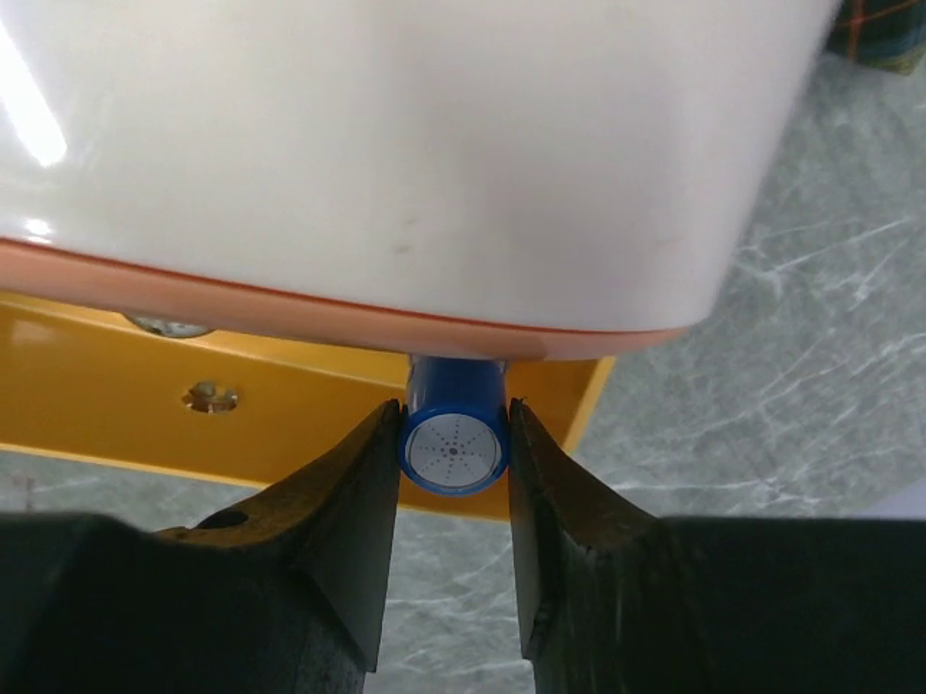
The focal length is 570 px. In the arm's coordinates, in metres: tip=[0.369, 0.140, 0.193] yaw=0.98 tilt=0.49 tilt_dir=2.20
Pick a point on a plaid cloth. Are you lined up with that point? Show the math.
Plaid cloth: pixel (876, 32)
Spot straight below the gripper: (453, 414)
Offset right in the image ≈ 0.210 m
Offset up in the image ≈ 0.102 m
Image right, in the arm's axes = (cos(yaw), sin(yaw)) = (cos(0.98), sin(0.98)) = (0.557, 0.830)
Image up, in the arm's axes = (-sin(yaw), cos(yaw)) = (-0.830, 0.557)
Move = offset right × image right + offset up × image up = 0.210 × (0.557, 0.830) + 0.102 × (-0.830, 0.557) = (0.032, 0.231) m
New position = tip + move = (0.369, 0.140) + (0.032, 0.231) = (0.401, 0.371) m
Length of the move = √(0.032² + 0.231²) = 0.233 m
Lined up (within 0.02 m)? 0.233 ≥ 0.02, so no
